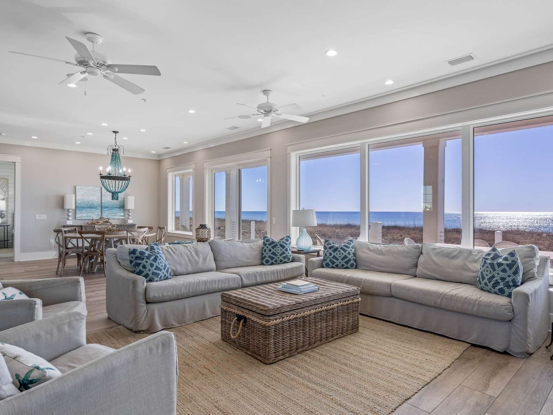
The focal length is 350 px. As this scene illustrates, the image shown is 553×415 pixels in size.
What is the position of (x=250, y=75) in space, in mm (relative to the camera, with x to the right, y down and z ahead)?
(-319, -1617, 4314)

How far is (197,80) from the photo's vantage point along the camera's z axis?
4.47 metres

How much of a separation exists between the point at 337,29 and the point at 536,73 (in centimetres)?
224

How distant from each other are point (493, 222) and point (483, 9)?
7.77ft

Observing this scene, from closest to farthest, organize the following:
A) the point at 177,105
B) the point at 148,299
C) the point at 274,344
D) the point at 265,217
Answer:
the point at 274,344
the point at 148,299
the point at 177,105
the point at 265,217

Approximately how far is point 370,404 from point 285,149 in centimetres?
488

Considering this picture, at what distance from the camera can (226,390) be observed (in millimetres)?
2430

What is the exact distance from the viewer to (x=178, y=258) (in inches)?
171

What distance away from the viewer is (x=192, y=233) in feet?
30.4

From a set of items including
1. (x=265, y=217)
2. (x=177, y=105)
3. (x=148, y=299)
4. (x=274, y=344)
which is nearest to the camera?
(x=274, y=344)

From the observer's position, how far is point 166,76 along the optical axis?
434cm

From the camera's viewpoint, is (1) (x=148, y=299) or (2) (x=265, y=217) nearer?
(1) (x=148, y=299)

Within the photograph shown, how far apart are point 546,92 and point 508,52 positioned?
570 mm

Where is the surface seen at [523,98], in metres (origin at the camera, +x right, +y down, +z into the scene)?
(2.67, -1.17, 3.67)

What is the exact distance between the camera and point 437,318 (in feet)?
11.2

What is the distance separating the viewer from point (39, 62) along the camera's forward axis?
3976mm

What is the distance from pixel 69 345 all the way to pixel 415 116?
4.47 metres

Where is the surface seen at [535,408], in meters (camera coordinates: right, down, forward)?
(1.63, 1.27, 2.14)

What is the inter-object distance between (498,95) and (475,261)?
1896 mm

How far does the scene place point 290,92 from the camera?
4.92m

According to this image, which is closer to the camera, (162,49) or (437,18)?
(437,18)

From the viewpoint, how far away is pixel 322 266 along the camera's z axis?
4.82 meters

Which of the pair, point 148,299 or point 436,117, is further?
point 436,117
